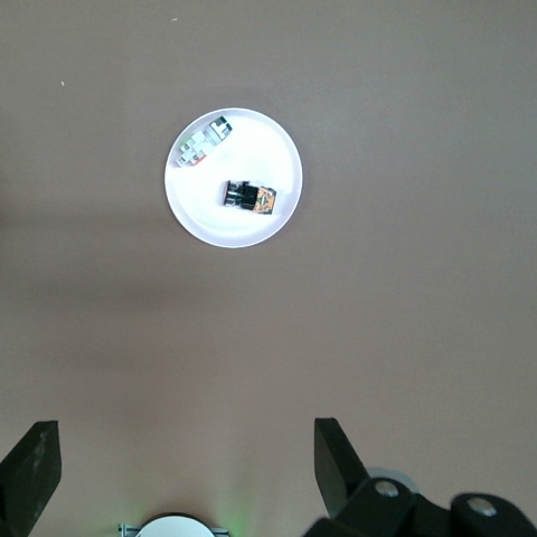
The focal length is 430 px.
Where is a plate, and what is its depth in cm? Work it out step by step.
Position in the image: (258, 153)
Edge pixels: (233, 109), (233, 247)
Apparent size = 247 - 109 = 138 px
True size ≈ 18.3 cm
Depth = focal length * true size / apparent size = 430 * 18.3 / 138 = 57.0 cm
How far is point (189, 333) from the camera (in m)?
0.65
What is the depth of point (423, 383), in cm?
67.0
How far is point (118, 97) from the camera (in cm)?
57.0
